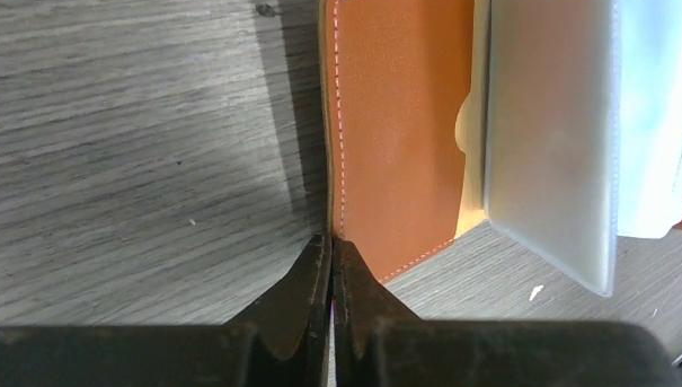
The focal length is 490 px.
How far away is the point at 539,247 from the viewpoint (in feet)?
0.558

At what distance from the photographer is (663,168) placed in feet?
0.498

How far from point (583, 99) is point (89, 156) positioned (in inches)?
5.15

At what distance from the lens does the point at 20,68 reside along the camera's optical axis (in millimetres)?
100

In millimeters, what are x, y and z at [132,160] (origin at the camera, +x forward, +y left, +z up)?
(119, 51, 8)

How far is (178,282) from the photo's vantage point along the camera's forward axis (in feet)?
0.456

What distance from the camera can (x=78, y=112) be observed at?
0.109m

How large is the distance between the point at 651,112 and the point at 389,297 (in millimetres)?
107

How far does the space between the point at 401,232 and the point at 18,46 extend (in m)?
0.121

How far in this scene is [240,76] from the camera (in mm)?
126

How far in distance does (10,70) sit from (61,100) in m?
0.011

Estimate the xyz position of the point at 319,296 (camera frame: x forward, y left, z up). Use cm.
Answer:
(9.5, 0.4, -2.0)

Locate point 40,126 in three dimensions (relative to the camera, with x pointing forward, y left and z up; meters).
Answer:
(0.106, 0.066, 0.015)

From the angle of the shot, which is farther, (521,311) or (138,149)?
(521,311)

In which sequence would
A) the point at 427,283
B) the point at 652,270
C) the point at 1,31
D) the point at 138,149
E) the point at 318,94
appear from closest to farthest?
the point at 1,31, the point at 138,149, the point at 318,94, the point at 427,283, the point at 652,270

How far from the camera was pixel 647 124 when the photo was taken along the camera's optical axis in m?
0.146

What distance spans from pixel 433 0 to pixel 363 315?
0.323 ft

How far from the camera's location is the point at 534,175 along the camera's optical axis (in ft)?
0.527

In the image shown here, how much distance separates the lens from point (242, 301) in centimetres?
15.4

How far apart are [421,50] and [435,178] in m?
0.046

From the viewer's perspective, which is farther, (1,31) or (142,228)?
(142,228)

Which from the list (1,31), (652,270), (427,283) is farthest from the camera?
(652,270)

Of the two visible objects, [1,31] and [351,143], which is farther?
[351,143]
